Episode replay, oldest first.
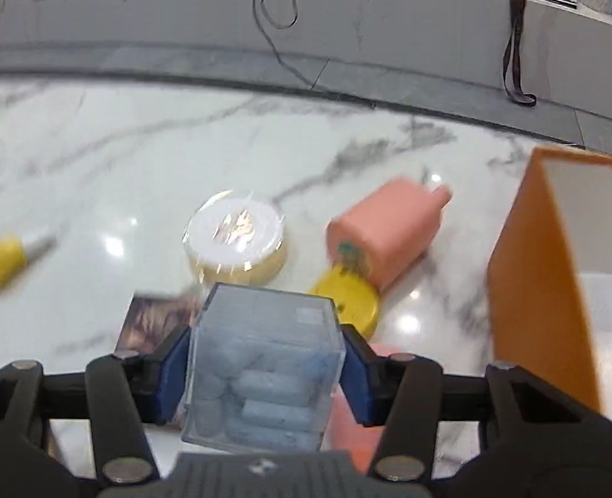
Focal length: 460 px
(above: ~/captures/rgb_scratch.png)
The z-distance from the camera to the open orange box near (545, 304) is 22.1cm.
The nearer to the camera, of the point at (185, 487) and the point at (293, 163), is the point at (185, 487).
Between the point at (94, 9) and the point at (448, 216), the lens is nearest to the point at (448, 216).
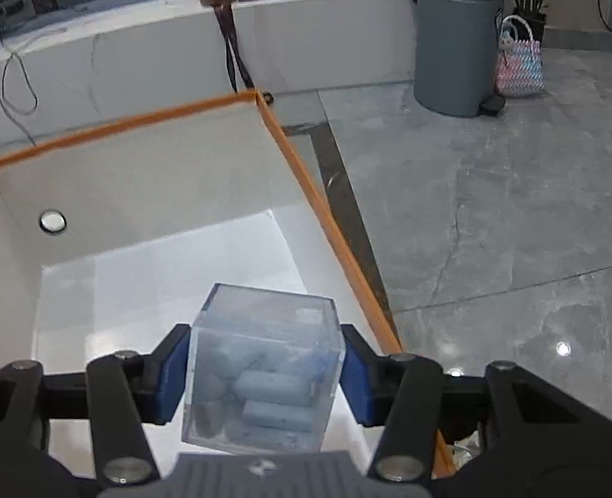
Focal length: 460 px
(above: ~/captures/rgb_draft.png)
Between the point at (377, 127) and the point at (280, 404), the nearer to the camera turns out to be the point at (280, 404).
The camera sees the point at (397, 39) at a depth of 131.2cm.
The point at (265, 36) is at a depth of 125.6cm.
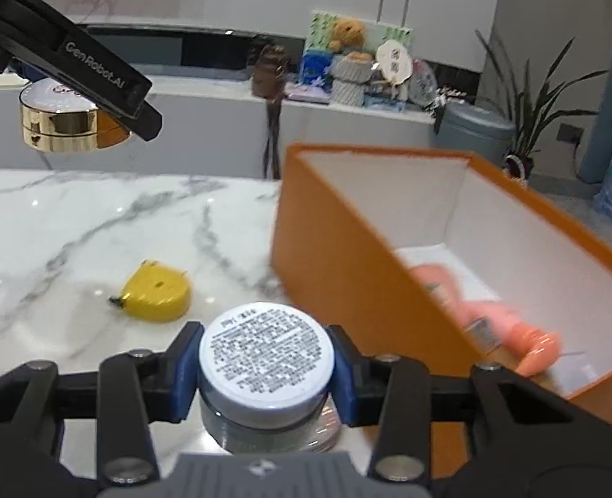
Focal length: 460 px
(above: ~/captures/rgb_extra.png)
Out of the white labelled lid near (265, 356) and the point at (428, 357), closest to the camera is the white labelled lid near (265, 356).
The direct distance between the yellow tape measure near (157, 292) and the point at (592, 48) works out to 226.1cm.
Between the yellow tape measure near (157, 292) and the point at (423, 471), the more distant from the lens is the yellow tape measure near (157, 292).
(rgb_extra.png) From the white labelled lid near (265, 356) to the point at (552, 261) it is 35.6cm.
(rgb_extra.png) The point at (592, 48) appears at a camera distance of 174.9cm.
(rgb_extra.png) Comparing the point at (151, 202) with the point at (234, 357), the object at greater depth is the point at (151, 202).
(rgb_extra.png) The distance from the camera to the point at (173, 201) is 51.8cm.
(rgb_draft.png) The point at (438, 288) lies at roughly 85.9cm from the camera.
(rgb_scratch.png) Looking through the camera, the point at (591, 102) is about 117.8cm away.
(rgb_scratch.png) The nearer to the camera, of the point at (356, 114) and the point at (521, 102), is the point at (356, 114).
